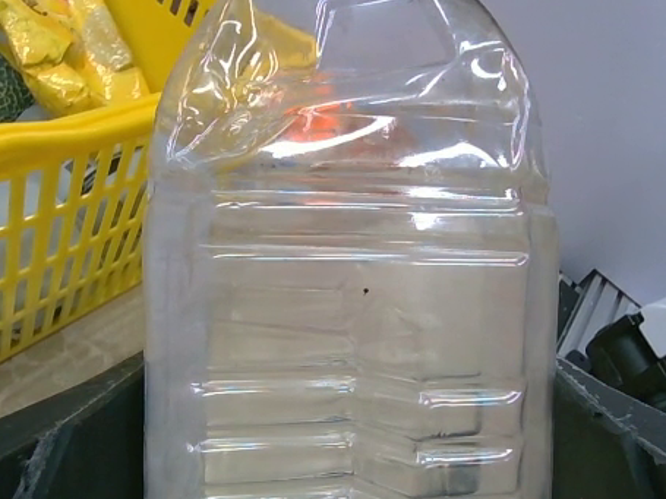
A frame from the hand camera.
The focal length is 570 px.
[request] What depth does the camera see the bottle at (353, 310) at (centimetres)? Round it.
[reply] 10cm.
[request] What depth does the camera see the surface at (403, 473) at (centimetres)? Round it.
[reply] 10cm.
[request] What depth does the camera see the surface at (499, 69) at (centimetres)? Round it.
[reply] 10cm.
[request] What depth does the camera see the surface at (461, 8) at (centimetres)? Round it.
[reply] 10cm.
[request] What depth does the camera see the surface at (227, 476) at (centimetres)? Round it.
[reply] 10cm.
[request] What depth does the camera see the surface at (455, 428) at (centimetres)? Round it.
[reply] 10cm.
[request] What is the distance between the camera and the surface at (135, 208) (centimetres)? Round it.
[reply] 39cm.
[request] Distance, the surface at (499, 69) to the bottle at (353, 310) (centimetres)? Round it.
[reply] 5cm.
